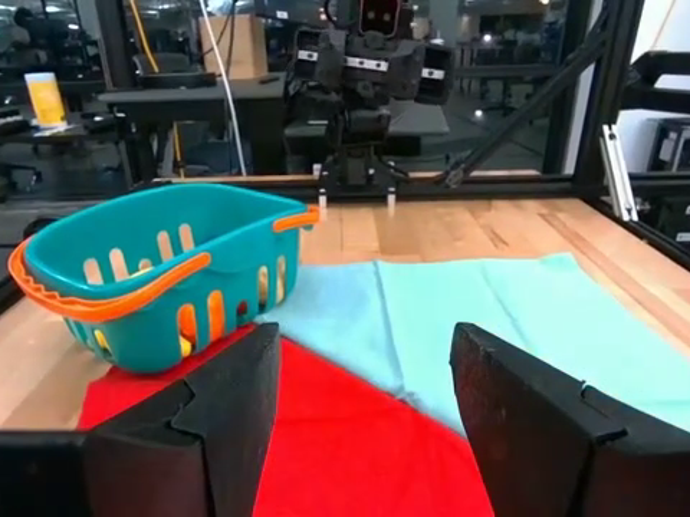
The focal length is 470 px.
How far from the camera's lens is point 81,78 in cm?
342.2

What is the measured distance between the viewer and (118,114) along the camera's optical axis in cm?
107.4

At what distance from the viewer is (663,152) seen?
10.382 ft

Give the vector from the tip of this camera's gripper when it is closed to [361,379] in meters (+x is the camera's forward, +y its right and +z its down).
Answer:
(0.229, 0.006, 0.068)

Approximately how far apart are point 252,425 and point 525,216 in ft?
2.170

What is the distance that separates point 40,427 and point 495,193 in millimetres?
661

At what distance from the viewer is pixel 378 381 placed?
13.20 inches

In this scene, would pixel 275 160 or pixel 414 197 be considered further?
pixel 275 160

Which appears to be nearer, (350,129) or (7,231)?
(350,129)

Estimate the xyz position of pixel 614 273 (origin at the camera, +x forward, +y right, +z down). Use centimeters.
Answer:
(50.8, 28.8, 1.6)

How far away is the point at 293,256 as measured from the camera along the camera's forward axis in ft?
1.414

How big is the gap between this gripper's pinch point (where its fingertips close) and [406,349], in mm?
276

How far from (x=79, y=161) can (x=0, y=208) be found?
67.9 centimetres

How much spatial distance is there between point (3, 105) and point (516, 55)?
3.418 metres

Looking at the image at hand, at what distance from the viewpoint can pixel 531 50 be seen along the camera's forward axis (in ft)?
11.875

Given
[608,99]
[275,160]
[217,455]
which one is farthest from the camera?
[275,160]

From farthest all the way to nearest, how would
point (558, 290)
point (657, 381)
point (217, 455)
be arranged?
point (558, 290) → point (657, 381) → point (217, 455)

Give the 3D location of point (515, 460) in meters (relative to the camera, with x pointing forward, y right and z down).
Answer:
(0.078, 0.028, 0.034)

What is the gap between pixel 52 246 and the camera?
0.377 meters

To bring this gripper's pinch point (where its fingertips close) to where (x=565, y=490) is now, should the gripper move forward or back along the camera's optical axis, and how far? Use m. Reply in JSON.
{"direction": "back", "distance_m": 0.045}

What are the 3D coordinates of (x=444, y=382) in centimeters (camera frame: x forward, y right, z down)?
(33.8, 7.2, 9.0)

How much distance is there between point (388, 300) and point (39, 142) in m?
1.884

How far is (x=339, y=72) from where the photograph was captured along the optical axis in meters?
0.530

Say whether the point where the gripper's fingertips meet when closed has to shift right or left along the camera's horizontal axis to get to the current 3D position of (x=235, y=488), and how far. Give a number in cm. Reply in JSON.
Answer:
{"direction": "left", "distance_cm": 2.2}

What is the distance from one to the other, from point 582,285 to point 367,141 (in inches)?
14.63

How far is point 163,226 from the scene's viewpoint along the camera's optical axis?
0.469 meters

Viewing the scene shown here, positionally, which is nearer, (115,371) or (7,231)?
(115,371)
